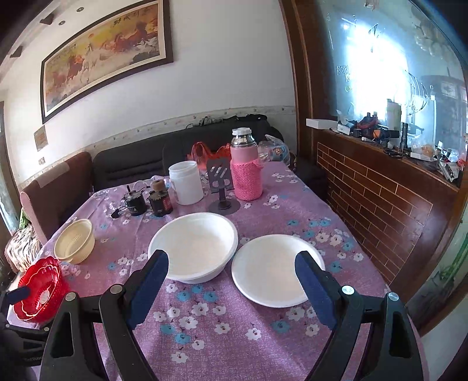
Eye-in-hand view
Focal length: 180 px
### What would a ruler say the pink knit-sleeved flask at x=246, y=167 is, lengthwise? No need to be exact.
around 187 mm

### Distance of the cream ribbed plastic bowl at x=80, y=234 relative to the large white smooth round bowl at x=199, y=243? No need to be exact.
That's roughly 364 mm.

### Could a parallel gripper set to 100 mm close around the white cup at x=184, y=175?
yes

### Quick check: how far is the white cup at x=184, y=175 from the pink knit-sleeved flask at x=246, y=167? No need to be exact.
That's roughly 161 mm.

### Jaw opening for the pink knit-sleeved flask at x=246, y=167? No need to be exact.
I'd say 73 mm.

